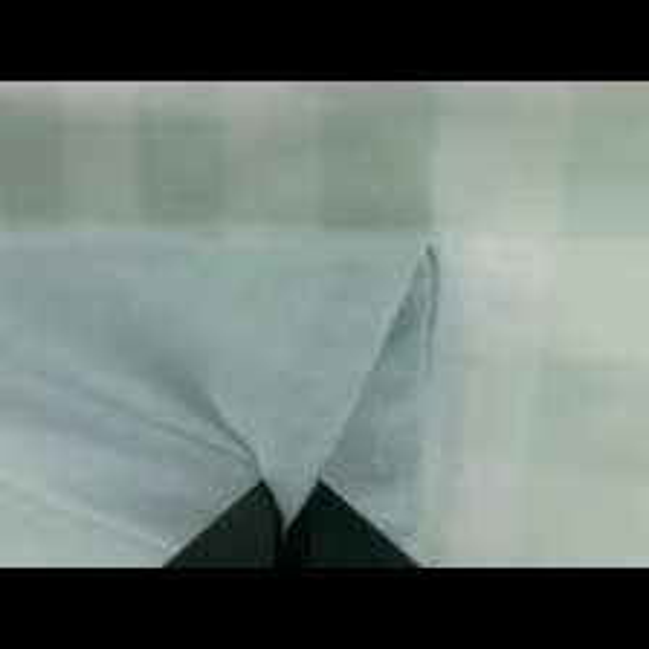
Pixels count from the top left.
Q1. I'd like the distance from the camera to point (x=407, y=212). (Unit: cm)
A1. 23.2 centimetres

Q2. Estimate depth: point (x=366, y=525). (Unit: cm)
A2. 15.2 centimetres

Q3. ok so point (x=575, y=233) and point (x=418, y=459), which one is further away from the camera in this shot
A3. point (x=418, y=459)

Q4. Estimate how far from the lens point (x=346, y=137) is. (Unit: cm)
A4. 23.2 centimetres

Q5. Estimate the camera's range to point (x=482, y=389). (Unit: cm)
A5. 23.7 centimetres

